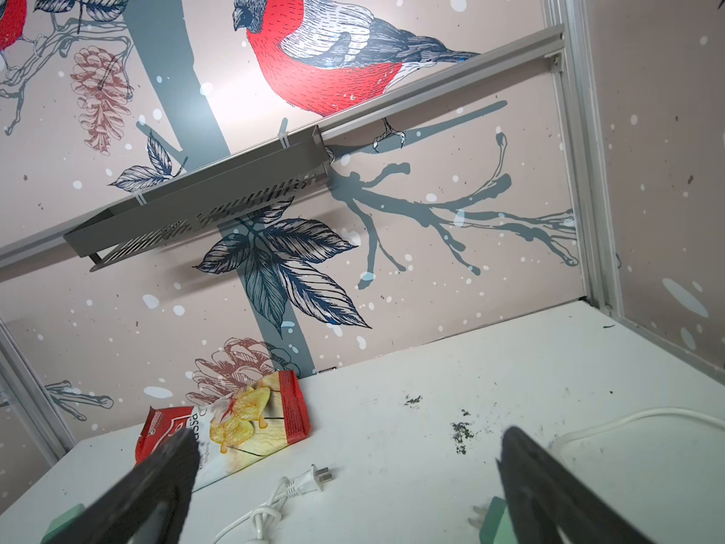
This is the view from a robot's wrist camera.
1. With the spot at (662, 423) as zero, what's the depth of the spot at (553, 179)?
22.3 cm
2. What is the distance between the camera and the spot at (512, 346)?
51.6 cm
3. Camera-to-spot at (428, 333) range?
63.8 cm
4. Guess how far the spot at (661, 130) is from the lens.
38.8 cm
